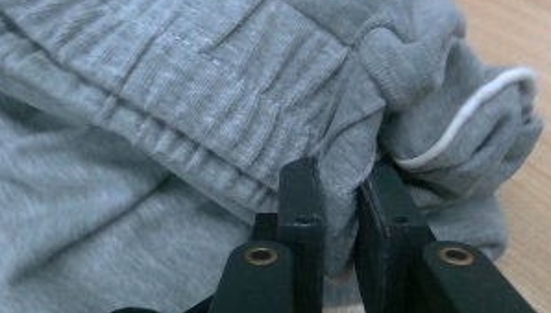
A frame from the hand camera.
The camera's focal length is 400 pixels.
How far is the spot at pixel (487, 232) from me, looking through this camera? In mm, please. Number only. 99
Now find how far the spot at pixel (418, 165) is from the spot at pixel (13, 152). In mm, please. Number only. 111
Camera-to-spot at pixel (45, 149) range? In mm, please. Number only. 118
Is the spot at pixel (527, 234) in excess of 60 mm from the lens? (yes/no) yes
